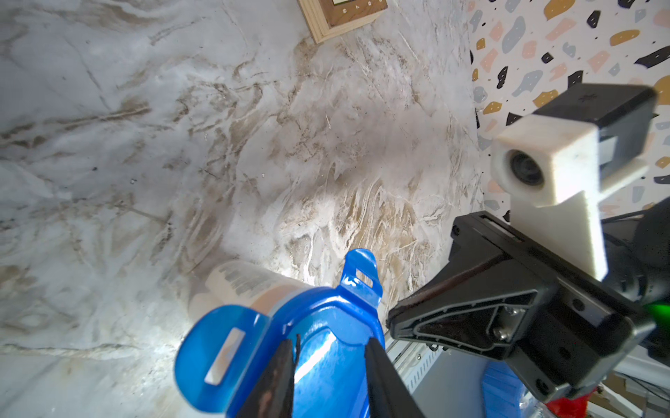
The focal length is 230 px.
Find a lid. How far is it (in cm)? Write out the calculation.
Pixel: (333, 318)
Edge pixels: (188, 333), (382, 333)
Span in pixels = 382 − 188 = 194 px
Physical span ≈ 9.3 cm
Distance = focal length × physical span / span in pixels = 230 × 9.3 / 194 = 11.0 cm
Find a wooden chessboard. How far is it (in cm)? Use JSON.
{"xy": [331, 19], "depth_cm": 25.4}
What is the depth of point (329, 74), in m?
0.292
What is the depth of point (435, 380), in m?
0.477
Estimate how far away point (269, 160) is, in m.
0.244
